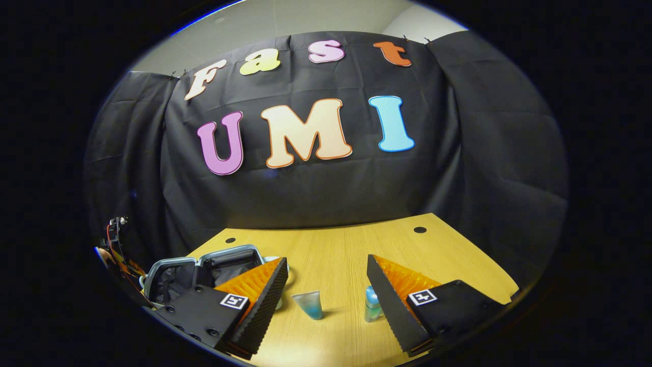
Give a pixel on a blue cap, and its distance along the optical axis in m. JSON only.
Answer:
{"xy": [372, 303], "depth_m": 0.194}

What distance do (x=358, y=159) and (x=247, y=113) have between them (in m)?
0.601

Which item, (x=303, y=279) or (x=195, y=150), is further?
(x=195, y=150)

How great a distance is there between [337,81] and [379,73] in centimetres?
24.8

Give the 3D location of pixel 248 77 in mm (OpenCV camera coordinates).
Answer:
(-444, -726, 656)

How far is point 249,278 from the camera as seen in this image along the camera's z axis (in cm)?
9.9

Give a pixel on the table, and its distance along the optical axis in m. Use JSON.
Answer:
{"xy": [356, 244], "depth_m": 0.582}

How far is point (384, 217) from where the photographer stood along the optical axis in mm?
733

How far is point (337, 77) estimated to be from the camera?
0.653 meters

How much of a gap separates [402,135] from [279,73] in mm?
741

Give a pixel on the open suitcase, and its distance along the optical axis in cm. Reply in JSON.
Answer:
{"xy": [232, 253], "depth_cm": 46.6}

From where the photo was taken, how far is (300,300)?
223mm

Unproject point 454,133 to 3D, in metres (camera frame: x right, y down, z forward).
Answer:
(0.701, -0.340, 0.646)

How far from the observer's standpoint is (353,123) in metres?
0.675

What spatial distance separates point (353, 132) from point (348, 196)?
323 millimetres

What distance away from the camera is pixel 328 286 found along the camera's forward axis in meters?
0.381

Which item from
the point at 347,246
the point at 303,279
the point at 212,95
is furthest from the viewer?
the point at 212,95

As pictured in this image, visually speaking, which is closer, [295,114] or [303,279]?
[303,279]

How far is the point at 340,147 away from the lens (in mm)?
685

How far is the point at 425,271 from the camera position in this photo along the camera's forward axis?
363mm
